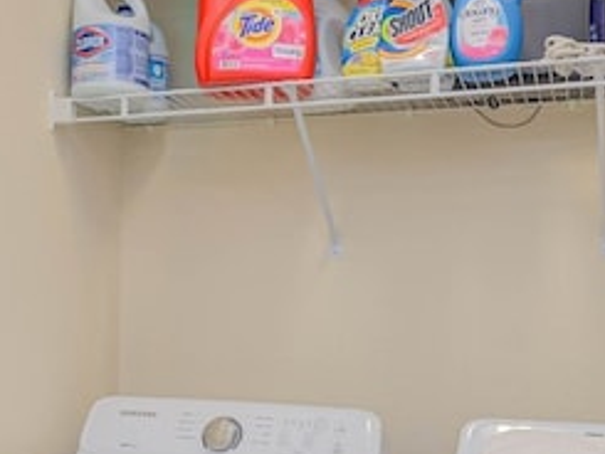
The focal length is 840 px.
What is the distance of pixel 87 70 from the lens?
1785 millimetres

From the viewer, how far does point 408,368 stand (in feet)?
6.13

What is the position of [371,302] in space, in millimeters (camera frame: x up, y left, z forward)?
(-174, -156, 1909)

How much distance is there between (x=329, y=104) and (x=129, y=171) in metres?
0.63

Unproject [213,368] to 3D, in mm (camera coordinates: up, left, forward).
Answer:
(-347, 218, 2010)

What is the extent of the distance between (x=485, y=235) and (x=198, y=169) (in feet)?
2.35

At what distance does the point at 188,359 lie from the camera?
6.67 feet

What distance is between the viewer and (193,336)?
2.03m

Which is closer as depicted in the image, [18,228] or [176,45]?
[18,228]

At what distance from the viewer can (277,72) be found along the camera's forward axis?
1.69 meters

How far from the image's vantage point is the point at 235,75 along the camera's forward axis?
171 centimetres

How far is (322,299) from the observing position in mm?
1944

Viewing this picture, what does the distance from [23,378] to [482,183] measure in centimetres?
107

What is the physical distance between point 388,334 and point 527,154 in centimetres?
50

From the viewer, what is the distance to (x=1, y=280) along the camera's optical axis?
5.37ft

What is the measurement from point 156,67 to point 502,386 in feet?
3.41

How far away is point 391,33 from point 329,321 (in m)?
0.67

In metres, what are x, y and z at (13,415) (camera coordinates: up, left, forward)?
(-0.38, 0.59, 1.66)

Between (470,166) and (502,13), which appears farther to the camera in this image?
(470,166)

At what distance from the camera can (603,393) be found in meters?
1.74
